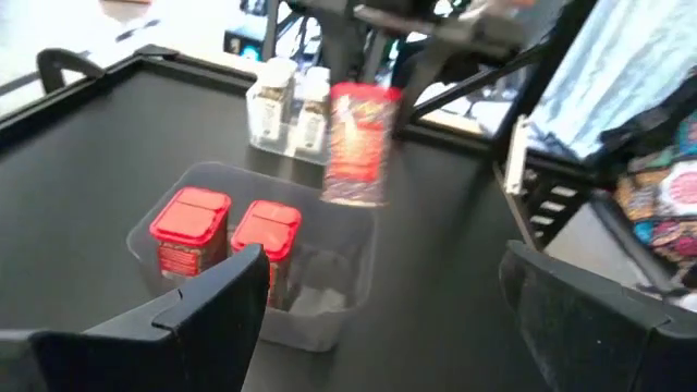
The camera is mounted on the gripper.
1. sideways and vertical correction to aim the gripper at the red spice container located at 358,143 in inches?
0.2 in to the left; 0.4 in up
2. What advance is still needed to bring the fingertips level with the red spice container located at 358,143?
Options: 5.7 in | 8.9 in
5.7 in
